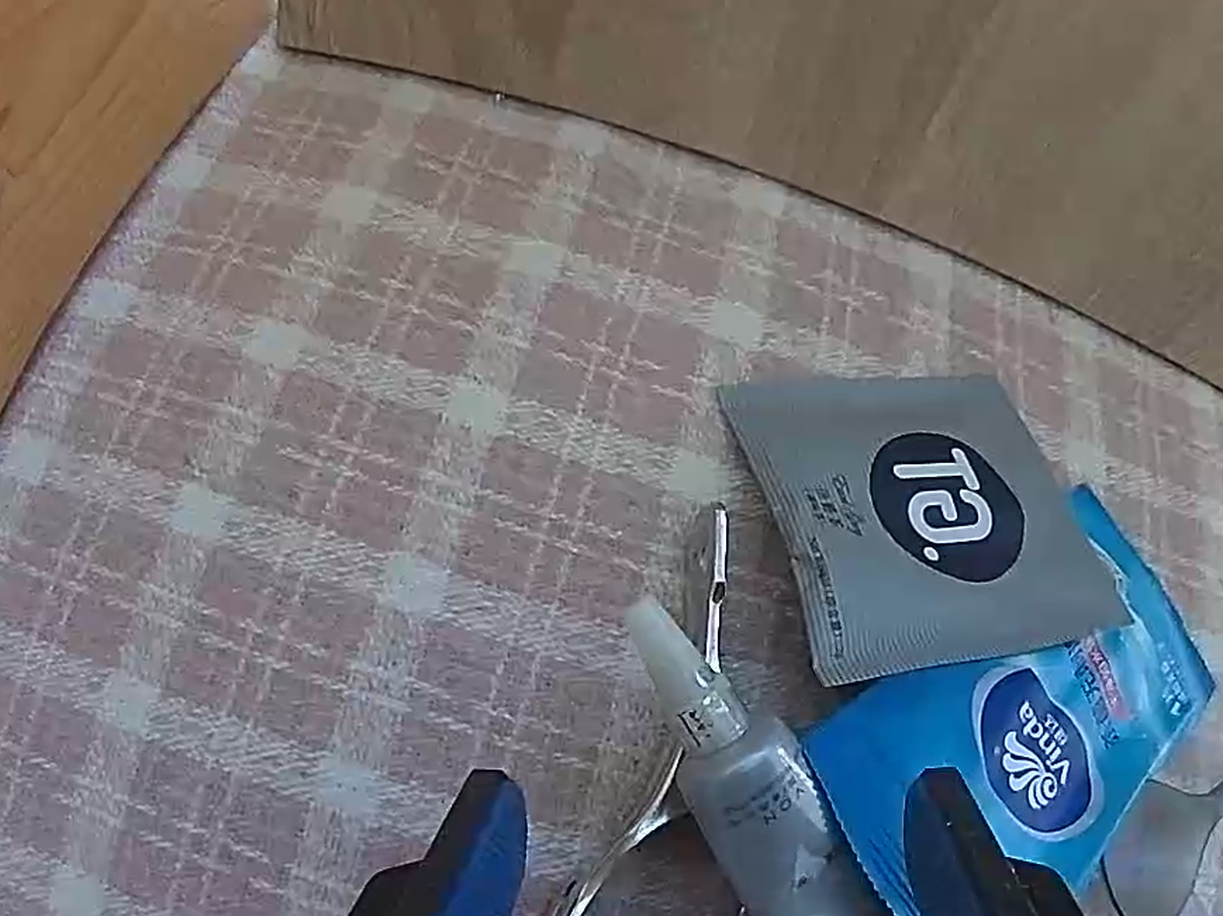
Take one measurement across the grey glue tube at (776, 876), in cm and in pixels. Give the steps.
Physical size ≈ 2.1 cm
Edge pixels: (739, 898), (840, 839)
Size in pixels = sqrt((840 - 739)^2 + (898 - 839)^2) = 117 px
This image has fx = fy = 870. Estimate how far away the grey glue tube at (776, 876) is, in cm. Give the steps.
Distance from the camera = focal length * physical size / size in pixels = 870 * 2.1 / 117 = 15.6 cm
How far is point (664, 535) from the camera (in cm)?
17.8
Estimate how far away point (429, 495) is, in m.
0.17
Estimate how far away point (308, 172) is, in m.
0.18
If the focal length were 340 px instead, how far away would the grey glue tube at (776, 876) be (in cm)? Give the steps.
Distance from the camera = focal length * physical size / size in pixels = 340 * 2.1 / 117 = 6.1 cm
